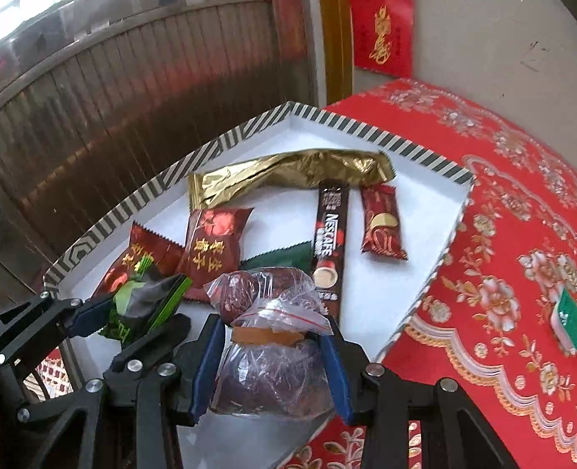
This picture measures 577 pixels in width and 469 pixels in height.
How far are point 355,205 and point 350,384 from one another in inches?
6.28

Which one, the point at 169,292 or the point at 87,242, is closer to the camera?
the point at 169,292

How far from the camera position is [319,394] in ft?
0.288

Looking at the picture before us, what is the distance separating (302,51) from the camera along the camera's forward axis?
1.688 ft

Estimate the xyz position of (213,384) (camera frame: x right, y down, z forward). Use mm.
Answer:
(-27, 55, 81)

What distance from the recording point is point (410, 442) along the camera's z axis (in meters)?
0.097

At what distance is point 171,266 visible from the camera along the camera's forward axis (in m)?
0.175

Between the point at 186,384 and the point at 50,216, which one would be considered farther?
the point at 50,216

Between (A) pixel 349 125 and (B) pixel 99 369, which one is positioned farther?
(A) pixel 349 125

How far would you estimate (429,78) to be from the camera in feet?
1.536

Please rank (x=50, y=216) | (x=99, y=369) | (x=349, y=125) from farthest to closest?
1. (x=50, y=216)
2. (x=349, y=125)
3. (x=99, y=369)

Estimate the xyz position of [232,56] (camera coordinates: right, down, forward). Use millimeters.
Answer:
(-101, -352, 407)

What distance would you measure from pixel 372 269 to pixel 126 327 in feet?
0.513

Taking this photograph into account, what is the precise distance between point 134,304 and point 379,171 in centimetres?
19.9

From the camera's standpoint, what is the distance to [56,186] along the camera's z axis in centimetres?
27.8

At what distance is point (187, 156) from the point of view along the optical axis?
0.722ft

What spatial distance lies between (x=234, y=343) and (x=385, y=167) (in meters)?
0.178

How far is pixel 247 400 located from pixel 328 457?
0.069 m

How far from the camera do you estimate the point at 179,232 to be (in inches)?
8.15

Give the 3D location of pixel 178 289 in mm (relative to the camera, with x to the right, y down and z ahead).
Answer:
(-57, 28, 124)

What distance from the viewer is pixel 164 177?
0.694ft

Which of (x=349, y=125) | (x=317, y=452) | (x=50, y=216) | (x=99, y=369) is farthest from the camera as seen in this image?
(x=50, y=216)

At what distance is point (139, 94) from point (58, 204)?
224 millimetres
